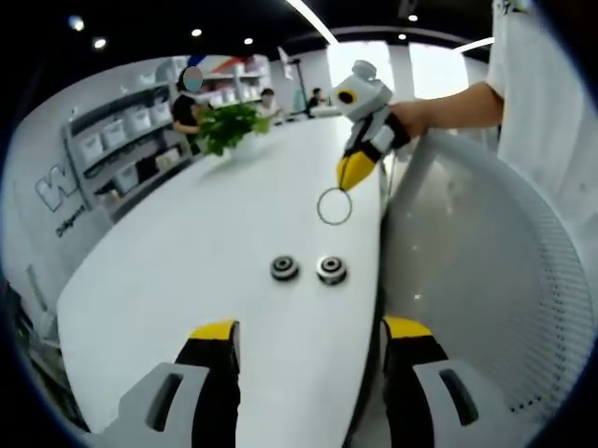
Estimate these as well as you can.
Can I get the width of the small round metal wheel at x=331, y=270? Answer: 41 mm
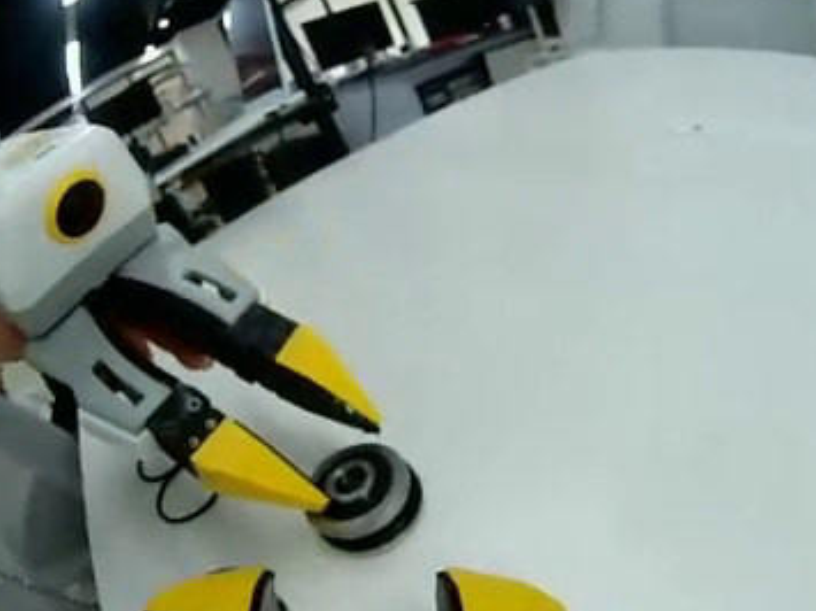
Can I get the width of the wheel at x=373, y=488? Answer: 40 mm
